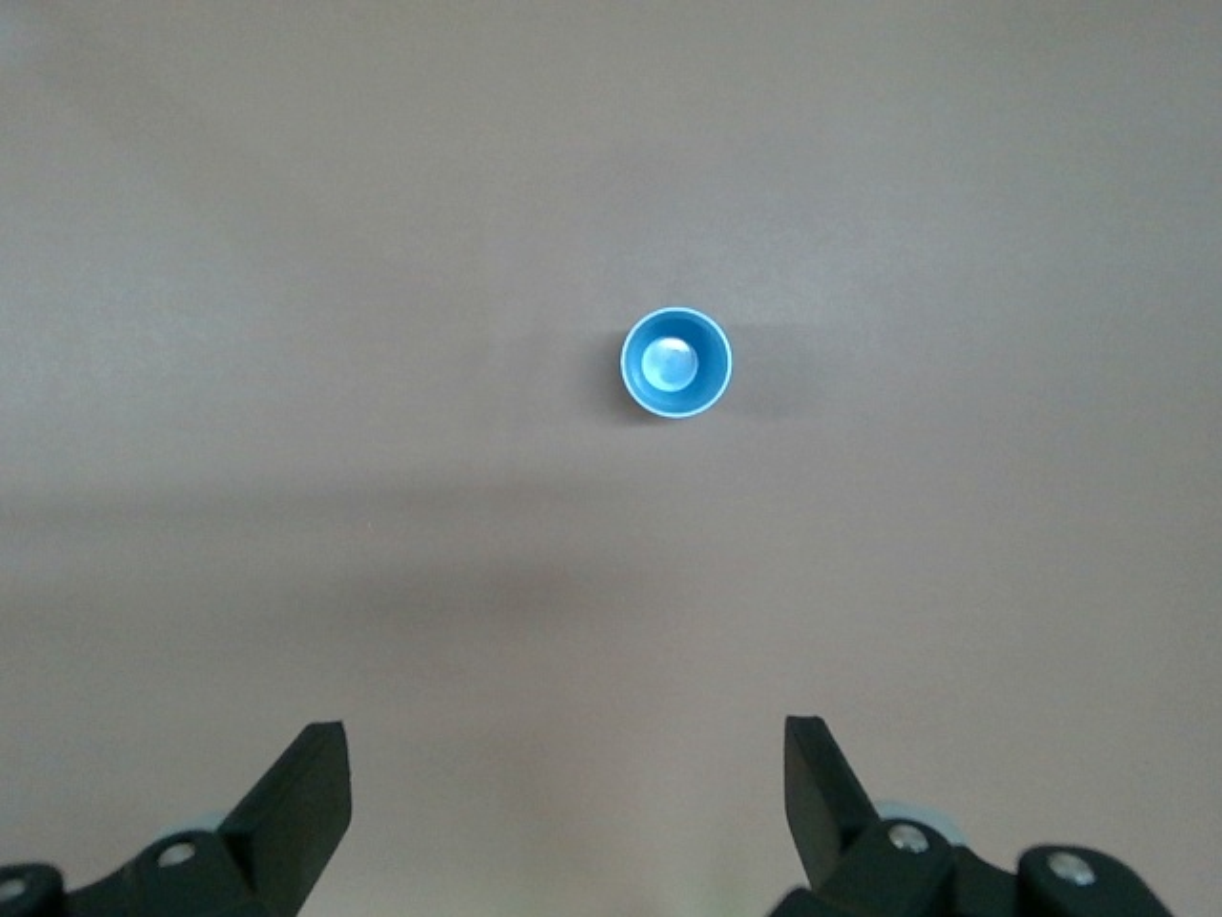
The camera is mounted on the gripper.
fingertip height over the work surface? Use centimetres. About 48.3 cm.
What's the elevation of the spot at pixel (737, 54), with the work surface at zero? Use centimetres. About 0.0 cm.
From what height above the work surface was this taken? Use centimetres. About 63.8 cm.
